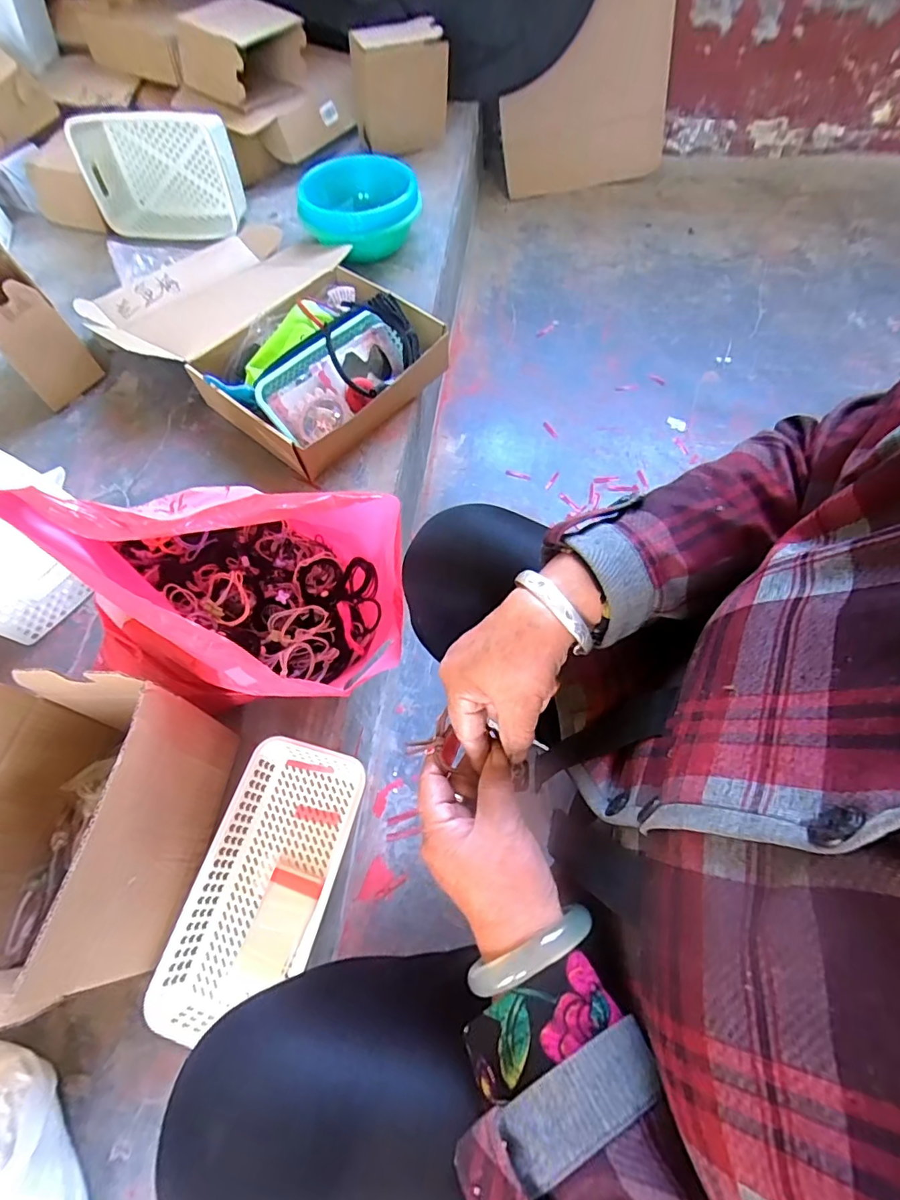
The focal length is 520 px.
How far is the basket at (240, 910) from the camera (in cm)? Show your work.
Edge pixels: (322, 748), (190, 1048)
Physical size ~ 33.7 cm
Apparent size = sqrt((322 - 190)**2 + (1048 - 748)**2) = 328 px
Distance = focal length * physical size / apparent size = 520 * 33.7 / 328 = 53.4 cm
